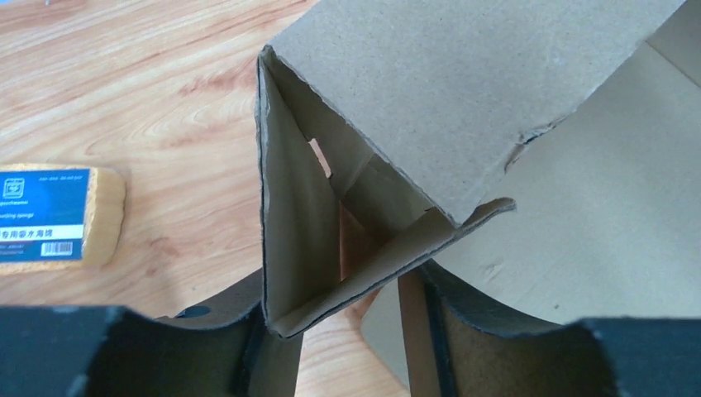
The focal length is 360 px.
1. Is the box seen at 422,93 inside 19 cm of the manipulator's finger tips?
Yes.
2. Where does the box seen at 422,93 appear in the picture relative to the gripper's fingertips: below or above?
Above.
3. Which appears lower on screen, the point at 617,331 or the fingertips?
The point at 617,331.
